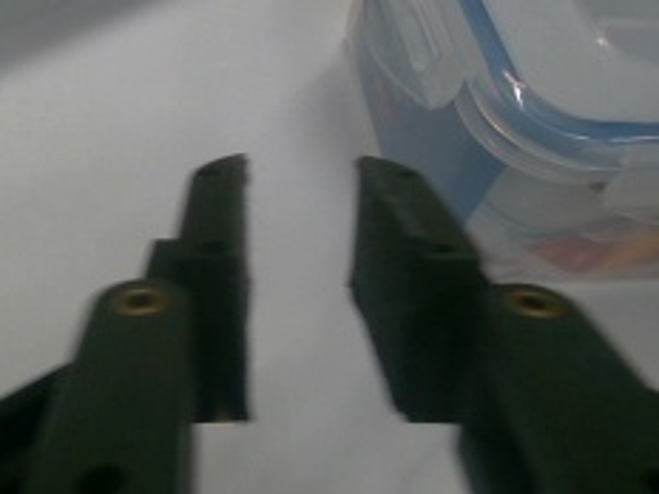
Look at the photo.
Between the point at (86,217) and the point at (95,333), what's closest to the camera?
point at (95,333)
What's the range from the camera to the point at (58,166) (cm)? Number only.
16.8
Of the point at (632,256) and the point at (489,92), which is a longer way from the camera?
point at (632,256)
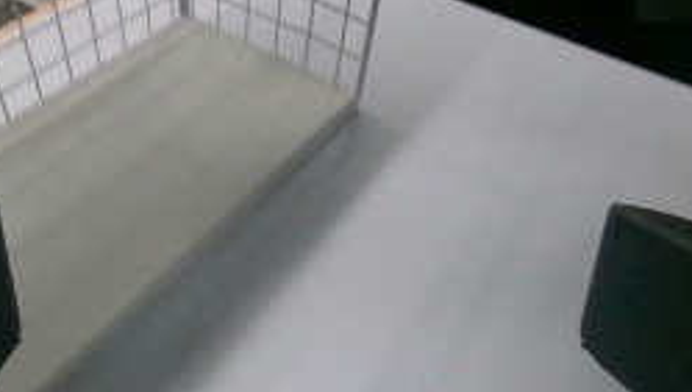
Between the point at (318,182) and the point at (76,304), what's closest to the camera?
point at (76,304)
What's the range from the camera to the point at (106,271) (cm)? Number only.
28.1
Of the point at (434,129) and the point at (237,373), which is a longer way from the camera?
point at (434,129)
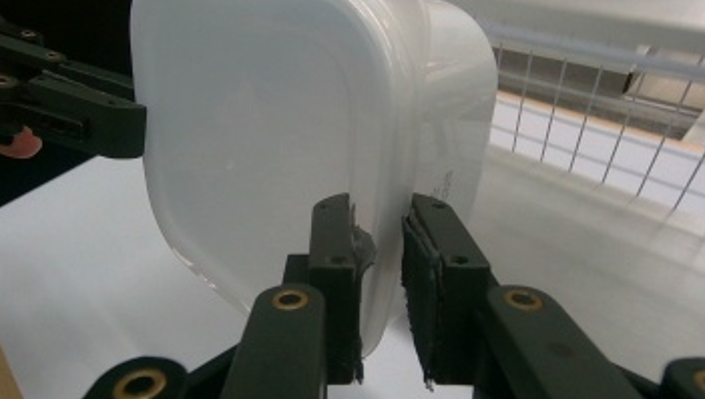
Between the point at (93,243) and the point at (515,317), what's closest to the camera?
point at (515,317)
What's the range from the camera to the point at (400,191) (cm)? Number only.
10.6
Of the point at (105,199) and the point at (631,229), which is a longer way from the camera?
point at (105,199)
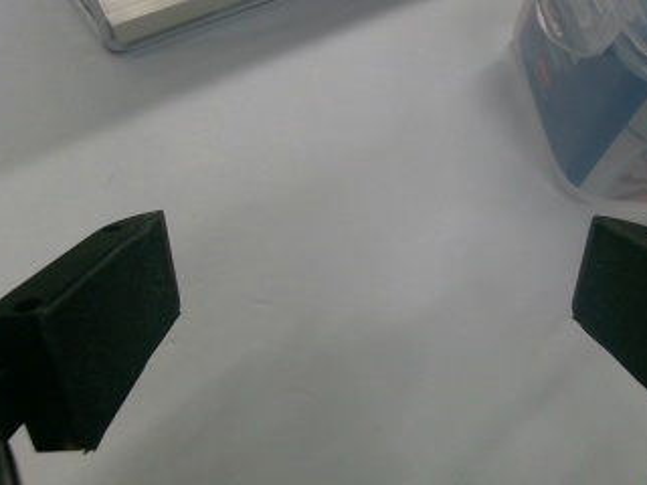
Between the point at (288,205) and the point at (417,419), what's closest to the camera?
point at (417,419)
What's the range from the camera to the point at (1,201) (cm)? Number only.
16.6
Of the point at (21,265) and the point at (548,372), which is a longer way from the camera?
point at (21,265)
